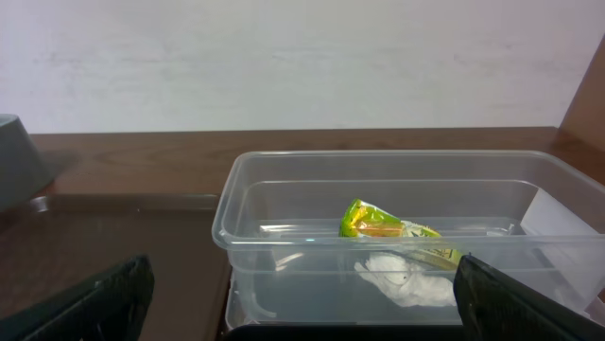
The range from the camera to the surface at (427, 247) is 0.216 m.
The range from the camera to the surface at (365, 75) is 0.577 m.
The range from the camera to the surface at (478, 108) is 0.610 m.
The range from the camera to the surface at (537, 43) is 0.553 m.
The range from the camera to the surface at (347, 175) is 0.319 m.
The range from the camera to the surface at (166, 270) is 0.306 m.
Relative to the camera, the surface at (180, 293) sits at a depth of 0.282 m.
